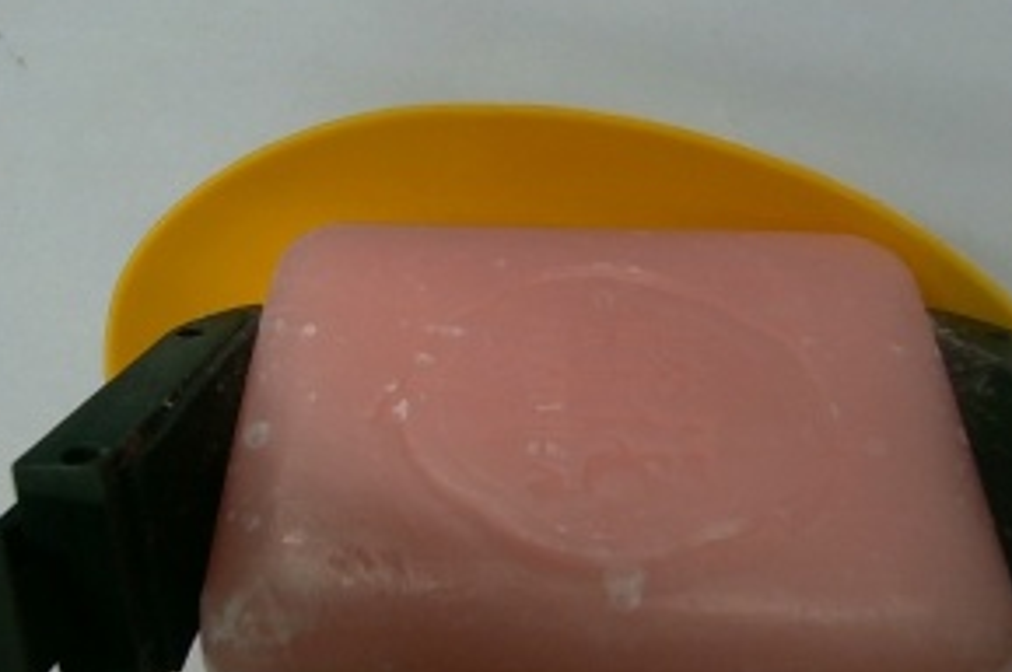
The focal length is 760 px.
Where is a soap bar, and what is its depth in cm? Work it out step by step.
Pixel: (604, 495)
Edges: (229, 470), (975, 470)
Span in the image = 975 - 229 = 746 px
Physical span ≈ 7.3 cm
Depth = focal length * physical span / span in the image = 760 * 7.3 / 746 = 7.4 cm
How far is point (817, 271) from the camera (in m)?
0.083
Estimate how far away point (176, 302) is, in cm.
11.5
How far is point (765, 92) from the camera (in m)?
0.159
